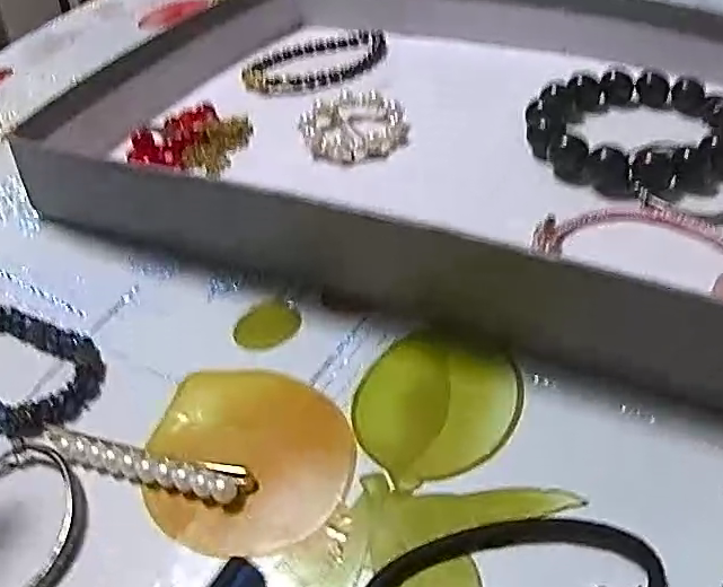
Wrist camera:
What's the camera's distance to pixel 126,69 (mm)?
298 mm.

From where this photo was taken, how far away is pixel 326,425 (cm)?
16.7 cm.

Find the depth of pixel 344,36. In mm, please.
350 mm.

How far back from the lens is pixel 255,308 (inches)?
8.0 in.

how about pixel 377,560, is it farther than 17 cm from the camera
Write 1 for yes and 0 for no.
0

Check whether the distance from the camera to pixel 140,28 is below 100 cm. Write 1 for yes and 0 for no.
1

